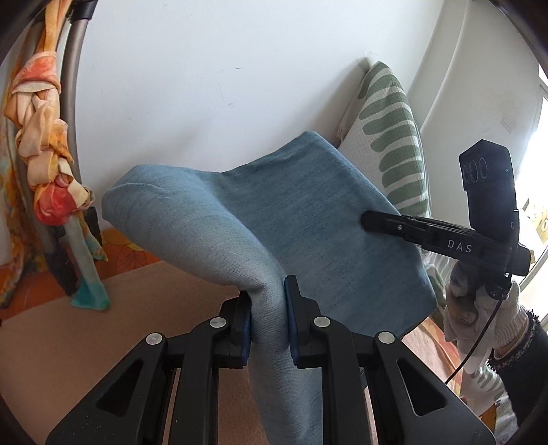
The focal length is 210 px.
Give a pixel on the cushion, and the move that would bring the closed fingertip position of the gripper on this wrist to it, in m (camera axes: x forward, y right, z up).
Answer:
(390, 144), offset (0.261, 0.274, 0.221)

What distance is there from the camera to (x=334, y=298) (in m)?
0.165

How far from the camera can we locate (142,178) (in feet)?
0.413

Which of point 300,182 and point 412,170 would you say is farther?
point 412,170

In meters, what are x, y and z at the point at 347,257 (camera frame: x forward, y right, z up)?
(0.174, 0.069, -0.027)

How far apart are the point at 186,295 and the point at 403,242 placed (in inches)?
9.41

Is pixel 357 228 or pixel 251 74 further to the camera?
pixel 251 74

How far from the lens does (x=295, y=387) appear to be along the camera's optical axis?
82 millimetres

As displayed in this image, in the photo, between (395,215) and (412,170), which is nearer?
(395,215)

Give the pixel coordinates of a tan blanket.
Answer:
[69,342]

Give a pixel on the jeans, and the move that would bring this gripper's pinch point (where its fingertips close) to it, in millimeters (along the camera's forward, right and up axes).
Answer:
(308,212), offset (57, 36, 48)

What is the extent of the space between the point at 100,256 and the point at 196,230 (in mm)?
161

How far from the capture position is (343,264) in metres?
0.173

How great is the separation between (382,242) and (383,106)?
37.1 centimetres

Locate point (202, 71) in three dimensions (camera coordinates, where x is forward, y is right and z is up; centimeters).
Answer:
(19.2, -8.0, 18.6)

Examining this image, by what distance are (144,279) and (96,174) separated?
0.140m

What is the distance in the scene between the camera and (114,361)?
127mm

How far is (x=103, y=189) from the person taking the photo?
0.200m

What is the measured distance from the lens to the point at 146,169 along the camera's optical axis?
135 millimetres

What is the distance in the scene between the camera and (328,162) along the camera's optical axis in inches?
7.90

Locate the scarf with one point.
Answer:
[38,137]

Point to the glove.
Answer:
[496, 321]
